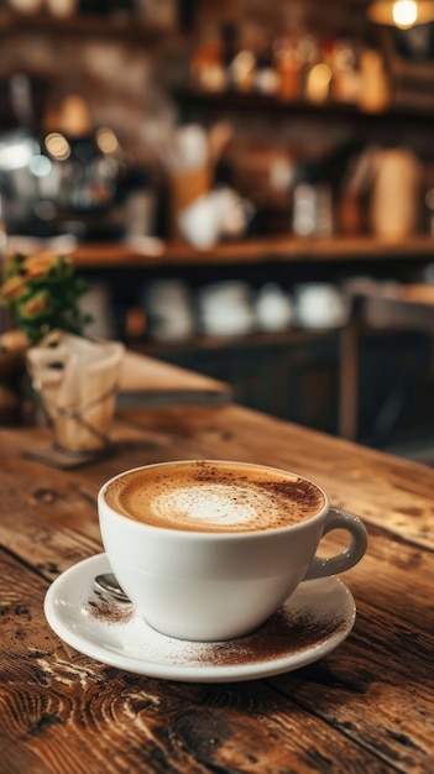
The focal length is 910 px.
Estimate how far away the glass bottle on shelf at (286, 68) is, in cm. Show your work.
Edges: (285, 37), (293, 99)
True size across the view ≈ 29.0 cm
Size in the image = √((293 − 285)² + (99 − 37)²) = 63 px
Distance = focal length × true size / size in the image = 910 × 29.0 / 63 = 418.9 cm
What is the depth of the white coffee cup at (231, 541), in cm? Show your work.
Edges: (104, 549), (366, 549)
True size across the view ≈ 17.5 cm
Size in the image = 366 − 104 = 262 px
Distance = focal length × true size / size in the image = 910 × 17.5 / 262 = 60.8 cm
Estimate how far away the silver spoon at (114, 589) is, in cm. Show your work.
Edges: (106, 573), (126, 603)
True size across the view ≈ 2.8 cm
Size in the image = √((126 − 106)² + (603 − 573)²) = 36 px
Distance = focal length × true size / size in the image = 910 × 2.8 / 36 = 70.8 cm
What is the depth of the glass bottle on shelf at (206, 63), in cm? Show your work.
Edges: (207, 27), (217, 92)
True size across the view ≈ 29.3 cm
Size in the image = √((217 − 207)² + (92 − 27)²) = 66 px
Distance = focal length × true size / size in the image = 910 × 29.3 / 66 = 404.0 cm
